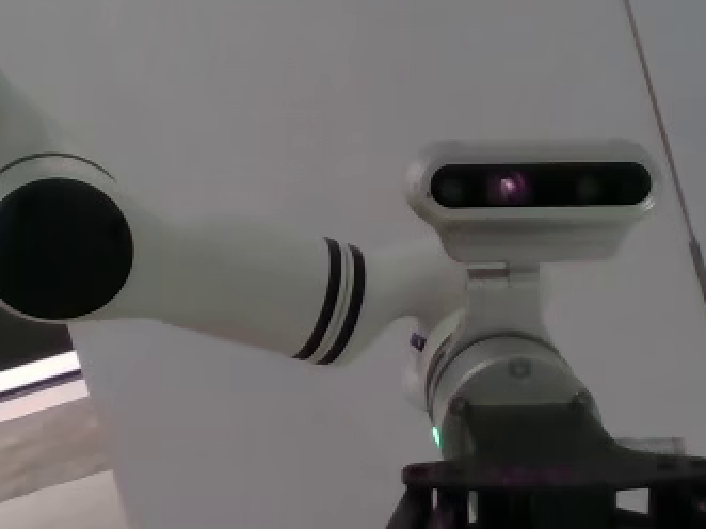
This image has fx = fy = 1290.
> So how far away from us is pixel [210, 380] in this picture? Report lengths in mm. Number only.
763
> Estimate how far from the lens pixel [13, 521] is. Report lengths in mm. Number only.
3726
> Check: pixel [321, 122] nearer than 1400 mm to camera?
Yep.
